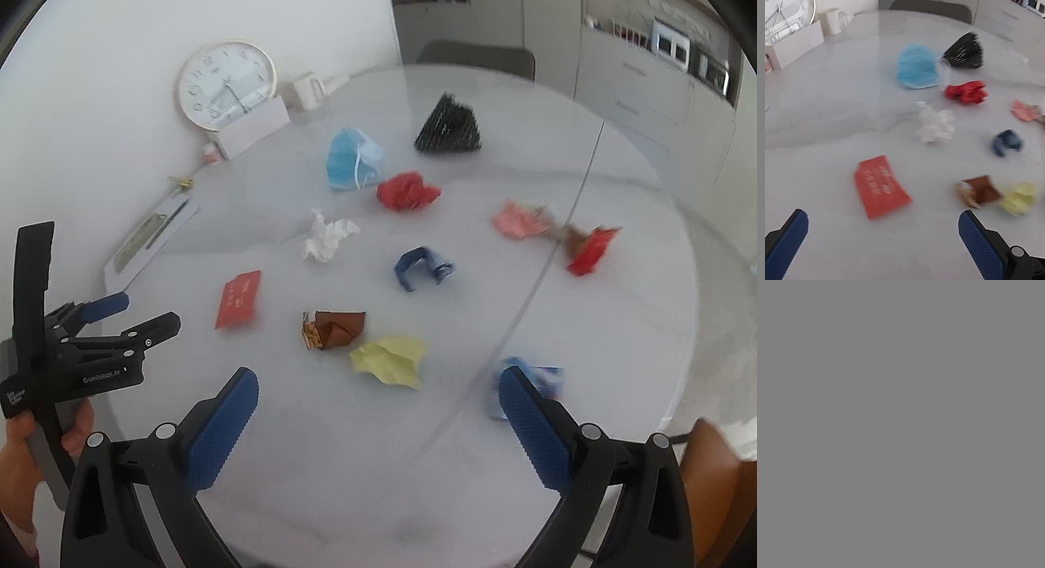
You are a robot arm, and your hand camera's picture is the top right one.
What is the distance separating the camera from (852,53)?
460 mm

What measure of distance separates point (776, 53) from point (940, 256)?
57.7 cm

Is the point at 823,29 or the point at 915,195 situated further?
the point at 823,29

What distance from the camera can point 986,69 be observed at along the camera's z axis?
481mm

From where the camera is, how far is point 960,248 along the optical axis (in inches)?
7.78

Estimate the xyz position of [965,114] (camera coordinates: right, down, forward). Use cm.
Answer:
(11.5, -5.1, 34.1)

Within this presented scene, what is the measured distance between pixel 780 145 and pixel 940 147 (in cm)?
26.8

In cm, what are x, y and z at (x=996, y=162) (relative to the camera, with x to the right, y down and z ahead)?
(15.3, 3.3, 28.3)

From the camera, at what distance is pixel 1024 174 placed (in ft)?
0.91

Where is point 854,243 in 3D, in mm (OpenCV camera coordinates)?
(-59, 123, 190)

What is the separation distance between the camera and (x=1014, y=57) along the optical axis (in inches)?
24.66

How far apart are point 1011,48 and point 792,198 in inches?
38.20

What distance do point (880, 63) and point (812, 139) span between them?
0.26 m

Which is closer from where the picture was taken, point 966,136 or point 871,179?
point 871,179

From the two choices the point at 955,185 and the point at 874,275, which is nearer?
the point at 874,275

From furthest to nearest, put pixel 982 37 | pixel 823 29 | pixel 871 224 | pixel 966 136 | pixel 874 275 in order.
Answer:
1. pixel 982 37
2. pixel 823 29
3. pixel 966 136
4. pixel 871 224
5. pixel 874 275

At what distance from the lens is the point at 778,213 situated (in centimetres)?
19.6

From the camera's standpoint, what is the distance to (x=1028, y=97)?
0.44m

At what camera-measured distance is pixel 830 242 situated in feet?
0.61

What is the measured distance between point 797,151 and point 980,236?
279mm

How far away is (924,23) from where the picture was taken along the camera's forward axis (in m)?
0.70

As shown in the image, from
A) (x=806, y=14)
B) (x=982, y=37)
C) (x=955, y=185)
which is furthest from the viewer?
(x=982, y=37)

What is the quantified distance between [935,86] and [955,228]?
0.28 m
